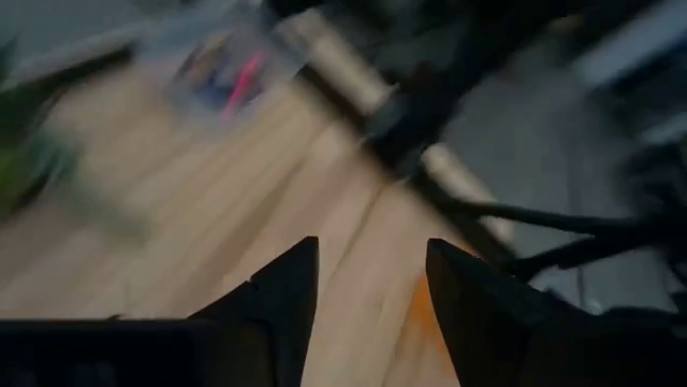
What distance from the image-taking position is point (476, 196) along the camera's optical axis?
31.94 inches

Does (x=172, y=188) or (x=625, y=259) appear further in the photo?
(x=625, y=259)

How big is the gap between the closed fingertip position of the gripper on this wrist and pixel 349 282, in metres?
0.407

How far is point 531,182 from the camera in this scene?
324.6cm

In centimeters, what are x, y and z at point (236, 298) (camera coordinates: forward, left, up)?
(6.8, 2.1, -2.0)

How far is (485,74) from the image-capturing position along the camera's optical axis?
49.6cm

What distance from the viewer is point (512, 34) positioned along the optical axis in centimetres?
45.1

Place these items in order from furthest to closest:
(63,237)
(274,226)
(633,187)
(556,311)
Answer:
1. (633,187)
2. (274,226)
3. (63,237)
4. (556,311)

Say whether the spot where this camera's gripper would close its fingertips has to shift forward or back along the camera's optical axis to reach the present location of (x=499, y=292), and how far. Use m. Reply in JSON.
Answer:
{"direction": "back", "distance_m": 0.040}

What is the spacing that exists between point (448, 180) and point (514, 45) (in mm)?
353

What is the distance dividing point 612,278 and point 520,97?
2.175m

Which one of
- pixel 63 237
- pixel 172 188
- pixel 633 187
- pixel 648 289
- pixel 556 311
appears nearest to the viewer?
pixel 556 311

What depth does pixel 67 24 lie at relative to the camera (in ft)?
1.402

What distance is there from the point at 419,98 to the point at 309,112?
0.631 ft

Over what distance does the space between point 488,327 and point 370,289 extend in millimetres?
464

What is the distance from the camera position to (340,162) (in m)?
0.607

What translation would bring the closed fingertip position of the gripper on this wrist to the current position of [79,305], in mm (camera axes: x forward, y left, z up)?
(208, 256, -82)

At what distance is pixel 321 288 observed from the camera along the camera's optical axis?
1.551 ft

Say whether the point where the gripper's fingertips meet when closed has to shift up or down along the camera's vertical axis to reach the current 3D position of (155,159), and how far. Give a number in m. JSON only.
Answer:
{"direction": "up", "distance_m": 0.064}

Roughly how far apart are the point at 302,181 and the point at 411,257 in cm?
23.1

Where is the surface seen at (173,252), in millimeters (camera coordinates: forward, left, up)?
(385, 192, -62)

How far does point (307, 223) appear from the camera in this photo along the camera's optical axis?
509 mm

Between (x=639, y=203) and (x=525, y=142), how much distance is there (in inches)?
96.17

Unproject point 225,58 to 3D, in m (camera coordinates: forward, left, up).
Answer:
(0.553, 0.192, 0.221)

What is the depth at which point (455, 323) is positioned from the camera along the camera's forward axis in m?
0.086

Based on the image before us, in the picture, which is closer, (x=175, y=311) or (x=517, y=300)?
(x=517, y=300)
